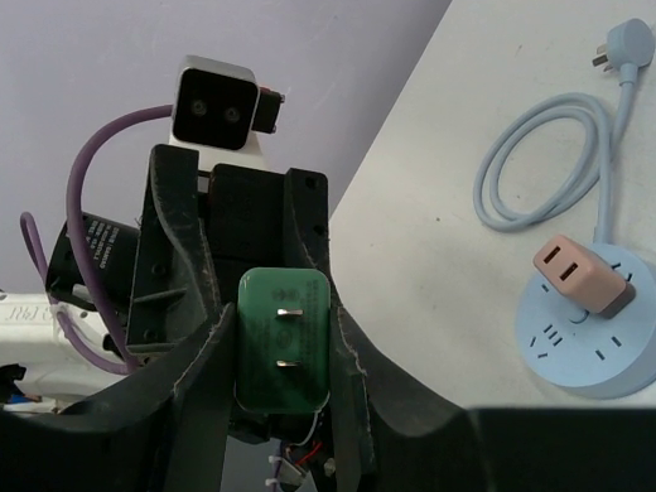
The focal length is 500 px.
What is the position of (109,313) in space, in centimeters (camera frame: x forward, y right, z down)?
(25.5, -11.6, 3.6)

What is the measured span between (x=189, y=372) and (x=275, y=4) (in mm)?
714

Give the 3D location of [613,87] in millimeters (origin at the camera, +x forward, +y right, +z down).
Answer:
(420, 236, -130)

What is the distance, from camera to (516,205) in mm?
462

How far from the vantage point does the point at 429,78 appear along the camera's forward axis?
69.4 centimetres

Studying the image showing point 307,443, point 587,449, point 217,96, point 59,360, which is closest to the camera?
point 587,449

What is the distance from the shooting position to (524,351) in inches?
14.06

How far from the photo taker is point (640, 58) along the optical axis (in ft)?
1.295

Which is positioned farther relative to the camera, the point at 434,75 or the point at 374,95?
the point at 374,95

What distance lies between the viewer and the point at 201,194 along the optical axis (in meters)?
0.253

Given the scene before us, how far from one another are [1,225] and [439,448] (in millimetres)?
828

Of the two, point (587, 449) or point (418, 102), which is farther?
point (418, 102)

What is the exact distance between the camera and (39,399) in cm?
48.4

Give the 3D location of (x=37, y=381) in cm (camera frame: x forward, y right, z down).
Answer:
(46.4, -28.5, 13.3)

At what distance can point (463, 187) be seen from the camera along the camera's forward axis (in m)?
0.538

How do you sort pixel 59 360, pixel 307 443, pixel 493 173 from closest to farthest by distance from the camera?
pixel 59 360 → pixel 493 173 → pixel 307 443

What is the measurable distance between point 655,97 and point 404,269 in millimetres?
282

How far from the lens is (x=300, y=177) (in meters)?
0.261

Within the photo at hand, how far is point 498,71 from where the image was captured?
0.564m

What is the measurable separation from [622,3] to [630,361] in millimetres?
331

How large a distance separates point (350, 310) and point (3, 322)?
0.386m

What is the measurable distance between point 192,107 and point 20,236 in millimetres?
599

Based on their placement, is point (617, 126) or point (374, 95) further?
point (374, 95)
